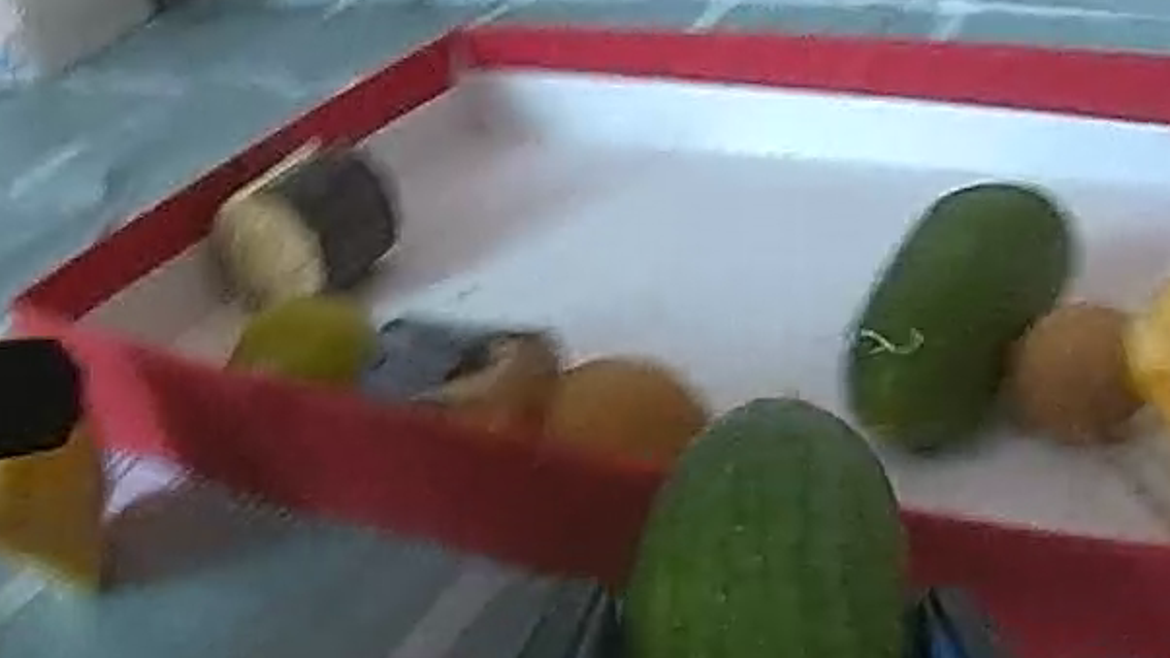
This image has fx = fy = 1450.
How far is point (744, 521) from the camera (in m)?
0.130
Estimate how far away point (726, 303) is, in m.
0.329
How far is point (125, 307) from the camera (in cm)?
32.0
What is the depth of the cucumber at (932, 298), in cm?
28.6
